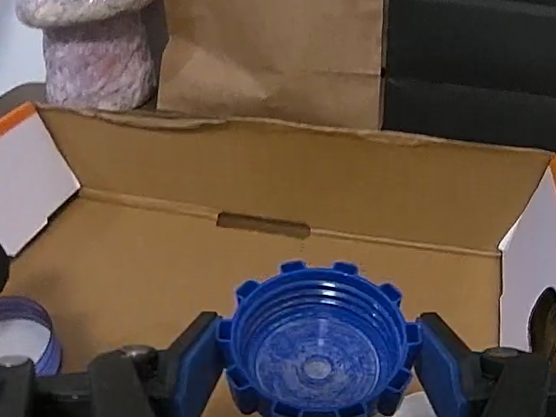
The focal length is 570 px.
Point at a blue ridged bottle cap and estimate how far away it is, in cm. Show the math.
Pixel: (319, 351)
Edges: (222, 352), (416, 352)
Span in the image = 416 - 222 = 194 px
Actual span ~ 4.5 cm
Depth = focal length * actual span / span in the image = 570 * 4.5 / 194 = 13.2 cm
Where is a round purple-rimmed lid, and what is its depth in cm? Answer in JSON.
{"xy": [0, 339], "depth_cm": 25.0}
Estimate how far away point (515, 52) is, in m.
0.36
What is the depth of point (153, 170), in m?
0.35
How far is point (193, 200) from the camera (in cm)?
35.3
